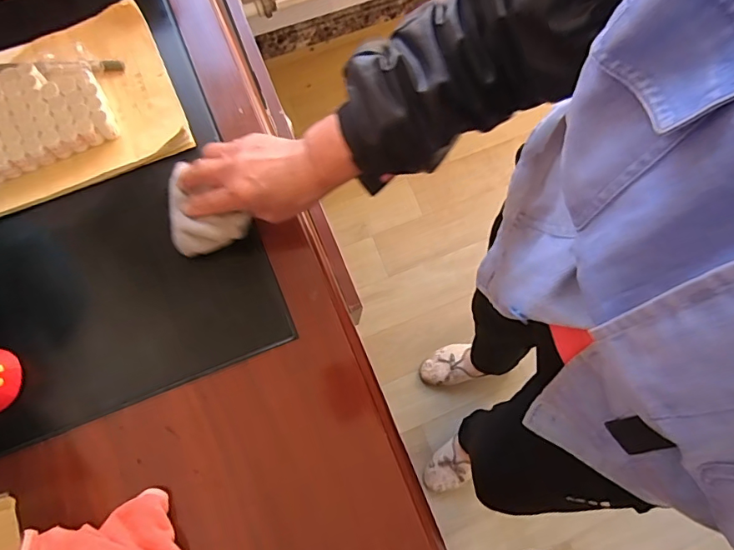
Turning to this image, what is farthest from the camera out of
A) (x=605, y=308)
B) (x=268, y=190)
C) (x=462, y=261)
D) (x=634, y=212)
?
(x=462, y=261)

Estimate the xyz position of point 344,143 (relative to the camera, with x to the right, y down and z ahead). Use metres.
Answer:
(-0.020, -0.112, 0.411)

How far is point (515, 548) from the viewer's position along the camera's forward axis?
110.3 cm

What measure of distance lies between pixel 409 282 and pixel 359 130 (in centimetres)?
90.1

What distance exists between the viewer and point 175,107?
51.1cm

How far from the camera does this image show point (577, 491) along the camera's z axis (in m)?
0.534

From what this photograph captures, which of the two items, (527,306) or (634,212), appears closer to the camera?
(634,212)

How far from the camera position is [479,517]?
1141 mm

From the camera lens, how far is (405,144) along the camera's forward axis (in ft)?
1.283

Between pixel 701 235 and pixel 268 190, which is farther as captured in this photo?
pixel 268 190

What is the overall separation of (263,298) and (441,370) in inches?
30.62

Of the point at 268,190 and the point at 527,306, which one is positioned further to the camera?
the point at 268,190

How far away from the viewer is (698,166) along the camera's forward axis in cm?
19.6

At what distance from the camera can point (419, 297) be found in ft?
4.126

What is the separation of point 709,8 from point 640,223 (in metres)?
0.089

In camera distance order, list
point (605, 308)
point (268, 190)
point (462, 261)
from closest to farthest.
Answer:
point (605, 308), point (268, 190), point (462, 261)

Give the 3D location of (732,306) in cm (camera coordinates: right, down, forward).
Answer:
(13.9, 1.2, 18.5)

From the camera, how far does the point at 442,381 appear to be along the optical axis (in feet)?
3.845

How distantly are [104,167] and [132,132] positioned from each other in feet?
0.157

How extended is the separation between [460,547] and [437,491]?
132 mm

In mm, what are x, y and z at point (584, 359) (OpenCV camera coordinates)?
(166, 65, 370)

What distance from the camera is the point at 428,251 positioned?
1.299 metres

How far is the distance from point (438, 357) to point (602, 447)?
78.0 cm
